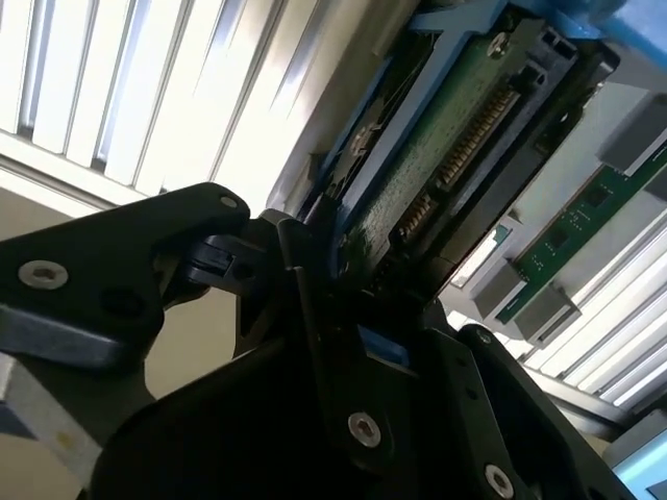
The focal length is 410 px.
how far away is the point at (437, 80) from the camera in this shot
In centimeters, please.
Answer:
11.9 cm
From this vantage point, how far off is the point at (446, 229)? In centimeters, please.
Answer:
10.6 cm
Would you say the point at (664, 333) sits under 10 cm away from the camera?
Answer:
no
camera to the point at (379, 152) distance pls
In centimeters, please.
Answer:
13.7 cm
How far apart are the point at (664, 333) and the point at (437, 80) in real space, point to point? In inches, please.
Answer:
11.5 in
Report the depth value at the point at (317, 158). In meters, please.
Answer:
0.231 m
